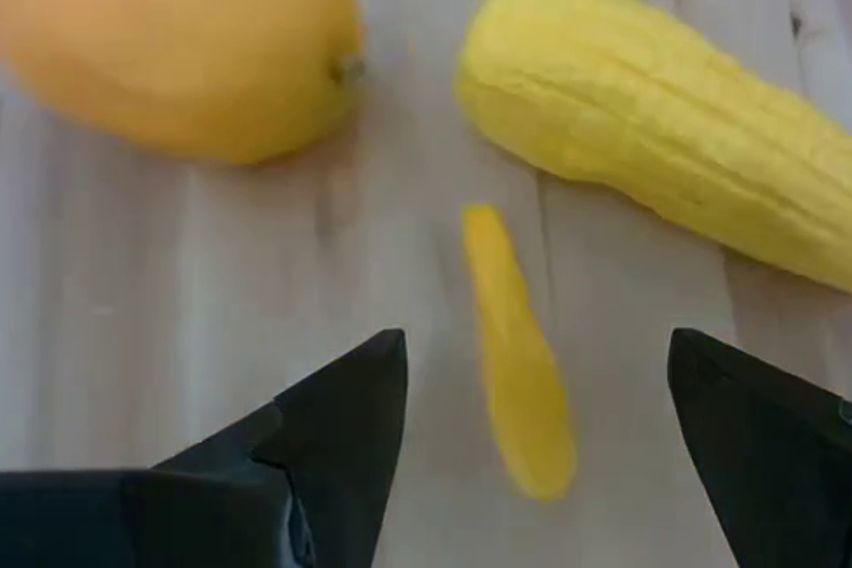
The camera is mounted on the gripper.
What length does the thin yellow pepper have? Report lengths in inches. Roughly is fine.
3 inches.
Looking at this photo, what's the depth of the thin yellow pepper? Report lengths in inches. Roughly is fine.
5 inches.
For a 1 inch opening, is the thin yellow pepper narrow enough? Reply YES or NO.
YES.
